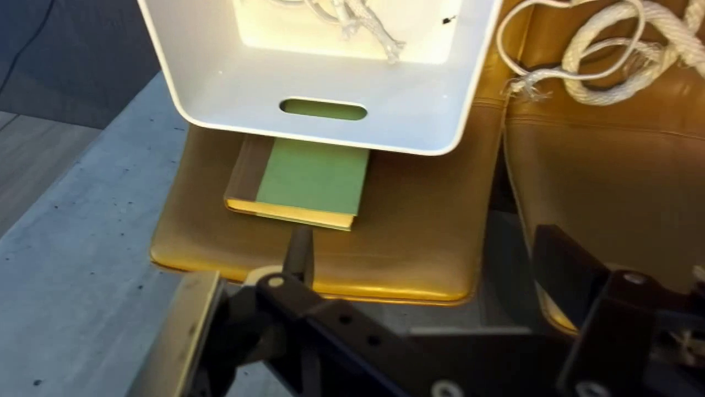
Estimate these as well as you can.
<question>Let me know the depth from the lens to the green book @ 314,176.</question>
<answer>44.1 cm</answer>
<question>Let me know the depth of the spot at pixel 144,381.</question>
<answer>7.9 cm</answer>
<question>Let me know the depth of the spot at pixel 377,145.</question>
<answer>40.9 cm</answer>
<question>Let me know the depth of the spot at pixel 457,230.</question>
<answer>43.3 cm</answer>
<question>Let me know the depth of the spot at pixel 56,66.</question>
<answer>152.8 cm</answer>
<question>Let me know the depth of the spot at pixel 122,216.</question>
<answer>64.4 cm</answer>
